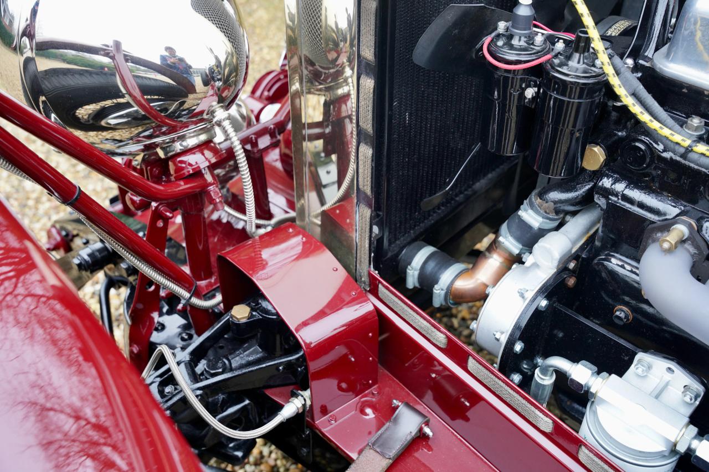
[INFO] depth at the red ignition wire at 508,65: 96.5 centimetres
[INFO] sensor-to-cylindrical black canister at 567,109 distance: 94.6 centimetres
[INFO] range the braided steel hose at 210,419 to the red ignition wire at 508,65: 46.6 centimetres
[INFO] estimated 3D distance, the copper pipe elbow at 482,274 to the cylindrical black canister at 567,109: 23.7 centimetres
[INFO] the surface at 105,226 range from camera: 103.7 centimetres
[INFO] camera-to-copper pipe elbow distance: 110.6 centimetres
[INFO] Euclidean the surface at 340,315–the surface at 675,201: 35.7 centimetres
